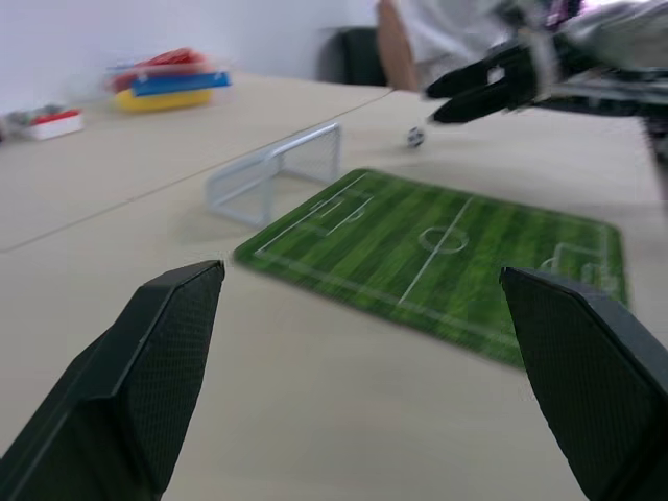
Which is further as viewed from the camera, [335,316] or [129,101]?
[129,101]

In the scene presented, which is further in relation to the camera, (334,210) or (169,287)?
(334,210)

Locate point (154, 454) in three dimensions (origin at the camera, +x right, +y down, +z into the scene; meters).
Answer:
(-0.028, 0.032, 0.065)

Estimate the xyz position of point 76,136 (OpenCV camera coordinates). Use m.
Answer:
(-0.310, -0.141, 0.492)

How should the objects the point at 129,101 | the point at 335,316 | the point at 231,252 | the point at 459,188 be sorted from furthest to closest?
the point at 129,101
the point at 459,188
the point at 231,252
the point at 335,316

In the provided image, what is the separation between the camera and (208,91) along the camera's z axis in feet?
2.154

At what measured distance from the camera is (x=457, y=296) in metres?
0.240

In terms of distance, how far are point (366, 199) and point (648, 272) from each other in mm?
206

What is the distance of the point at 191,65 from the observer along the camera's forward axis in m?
0.601

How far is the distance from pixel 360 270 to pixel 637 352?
20.0 cm

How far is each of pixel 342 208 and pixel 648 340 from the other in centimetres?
27.9

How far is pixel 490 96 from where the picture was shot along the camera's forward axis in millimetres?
382

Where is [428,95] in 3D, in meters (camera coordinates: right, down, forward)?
(0.103, -0.171, 0.445)

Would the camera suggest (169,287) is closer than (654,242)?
Yes

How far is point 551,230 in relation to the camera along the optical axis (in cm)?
31.3

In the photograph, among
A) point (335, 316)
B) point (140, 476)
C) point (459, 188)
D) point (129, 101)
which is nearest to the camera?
point (140, 476)

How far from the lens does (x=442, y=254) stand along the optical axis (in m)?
0.279

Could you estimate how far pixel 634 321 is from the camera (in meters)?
0.069

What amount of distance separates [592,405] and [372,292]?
175 millimetres

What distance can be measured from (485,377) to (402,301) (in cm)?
6.3

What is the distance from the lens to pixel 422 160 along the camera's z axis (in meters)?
0.442

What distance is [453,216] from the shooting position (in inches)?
12.92

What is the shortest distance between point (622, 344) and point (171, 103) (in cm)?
66.2
